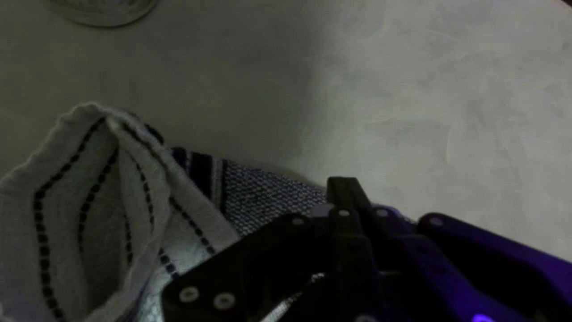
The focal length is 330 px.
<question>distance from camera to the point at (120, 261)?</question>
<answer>The point at (120, 261) sits 19.1 centimeters from the camera.</answer>
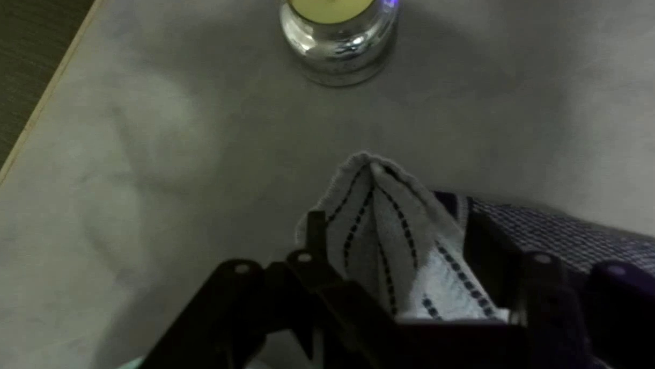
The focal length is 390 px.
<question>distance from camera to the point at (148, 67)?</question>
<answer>The point at (148, 67) sits 32.2 centimeters from the camera.</answer>
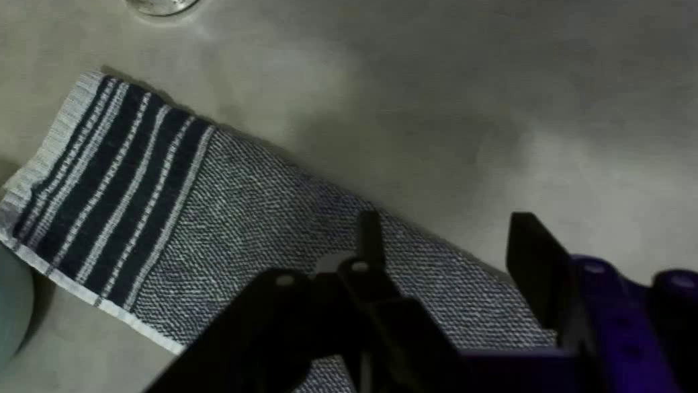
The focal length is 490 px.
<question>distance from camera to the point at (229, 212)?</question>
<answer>The point at (229, 212) sits 35.7 centimeters from the camera.</answer>
